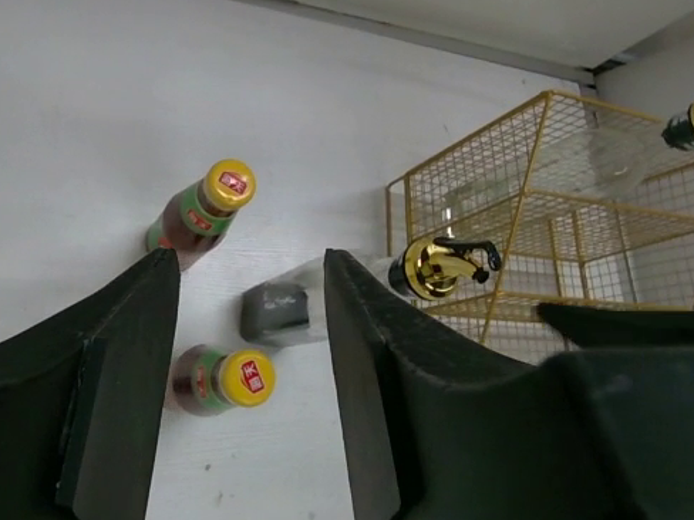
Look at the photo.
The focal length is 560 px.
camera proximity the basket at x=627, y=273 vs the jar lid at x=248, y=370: the jar lid
